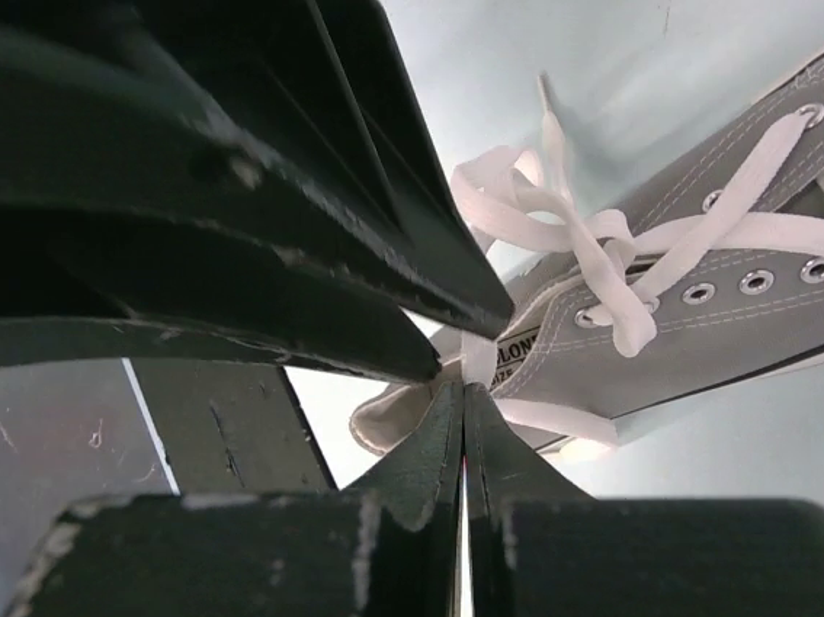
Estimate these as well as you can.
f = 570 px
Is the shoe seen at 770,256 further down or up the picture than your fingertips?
Up.
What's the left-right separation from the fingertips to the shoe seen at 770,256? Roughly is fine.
87 mm to the right.
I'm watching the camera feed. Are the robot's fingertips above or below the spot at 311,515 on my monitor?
Above.
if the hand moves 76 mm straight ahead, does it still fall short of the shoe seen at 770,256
No.
